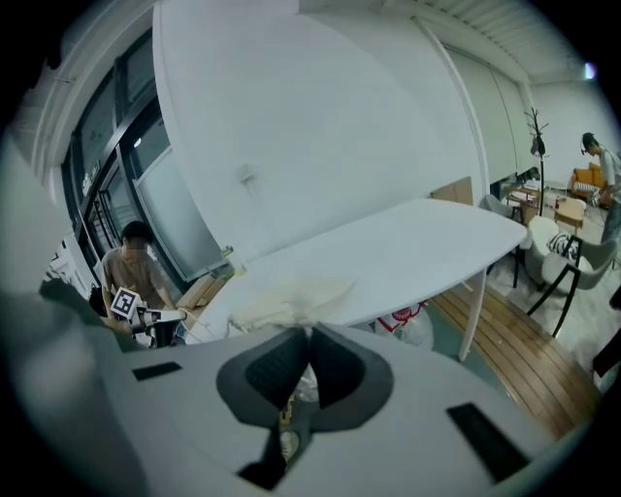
Please determine how far apart the bag @ (291, 294) and the spot at (307, 282) are.
A) 3.1 centimeters
B) 5.6 centimeters
C) 10.4 centimeters
D) 19.0 centimeters
B
What's the depth of the spot at (345, 117) in this frame?
A) 134.0 centimeters
B) 65.6 centimeters
B
what is distance of the bag @ (291, 294) to the camera
A) 74.6 centimeters
B) 21.9 centimeters
C) 137.7 centimeters
D) 40.4 centimeters
D
